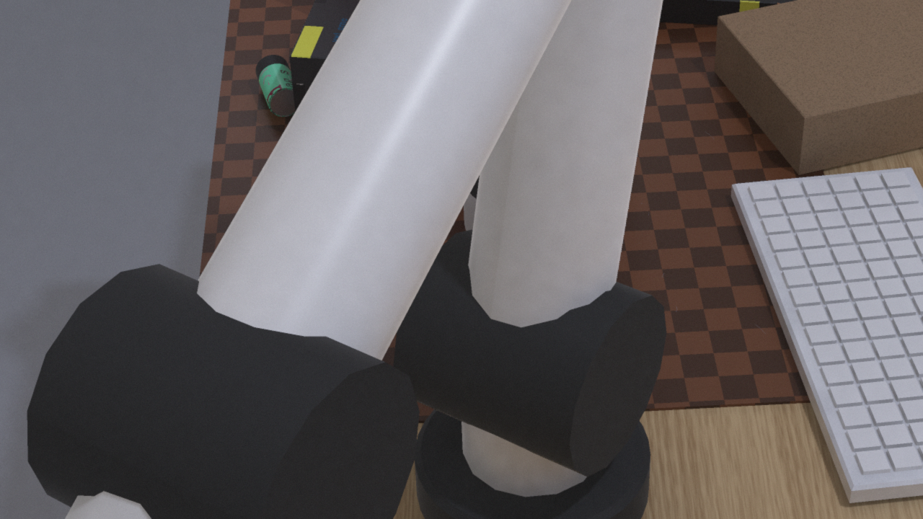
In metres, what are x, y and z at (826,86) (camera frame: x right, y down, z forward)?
(0.262, -0.124, 1.302)

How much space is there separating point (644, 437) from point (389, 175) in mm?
388

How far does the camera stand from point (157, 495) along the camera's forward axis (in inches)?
26.28

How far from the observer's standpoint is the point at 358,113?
72.5cm

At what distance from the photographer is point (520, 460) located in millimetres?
1002

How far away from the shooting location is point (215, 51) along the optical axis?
9.214ft

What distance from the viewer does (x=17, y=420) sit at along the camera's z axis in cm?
217.4

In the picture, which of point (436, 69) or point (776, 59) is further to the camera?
point (776, 59)

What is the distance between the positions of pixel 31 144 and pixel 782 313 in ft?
5.542

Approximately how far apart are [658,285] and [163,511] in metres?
0.602

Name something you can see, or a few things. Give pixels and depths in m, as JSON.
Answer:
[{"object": "battery", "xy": [276, 84], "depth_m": 1.374}]

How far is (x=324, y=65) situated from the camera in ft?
2.501

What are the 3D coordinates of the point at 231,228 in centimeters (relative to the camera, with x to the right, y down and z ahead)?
(-9.2, -1.3, 72.8)

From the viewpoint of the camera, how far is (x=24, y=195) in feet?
8.298

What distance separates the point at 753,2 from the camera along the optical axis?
1450 mm

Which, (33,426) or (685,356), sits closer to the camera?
(33,426)

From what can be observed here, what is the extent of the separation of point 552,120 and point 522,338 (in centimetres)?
12.2

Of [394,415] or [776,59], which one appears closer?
[394,415]
